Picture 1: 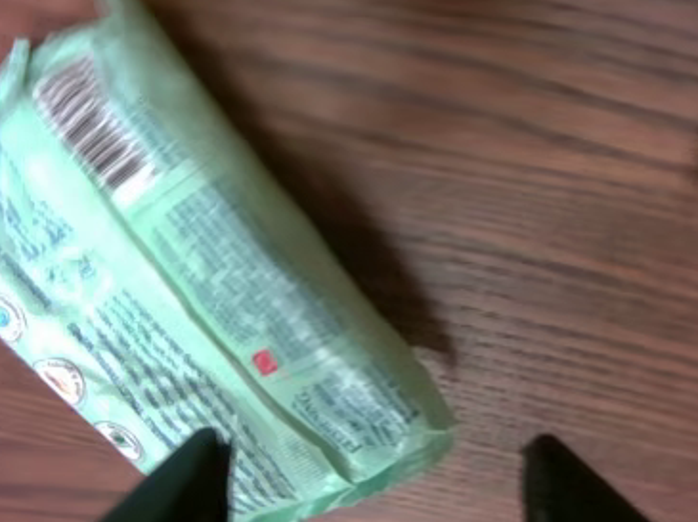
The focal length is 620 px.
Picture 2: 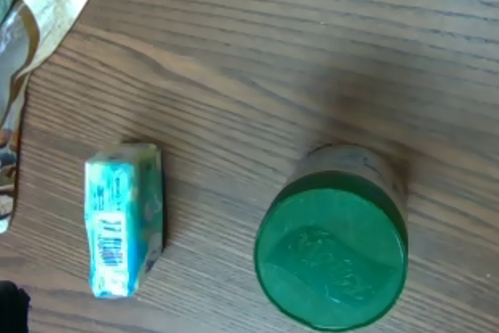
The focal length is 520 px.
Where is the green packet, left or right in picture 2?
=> left
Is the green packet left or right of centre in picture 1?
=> left
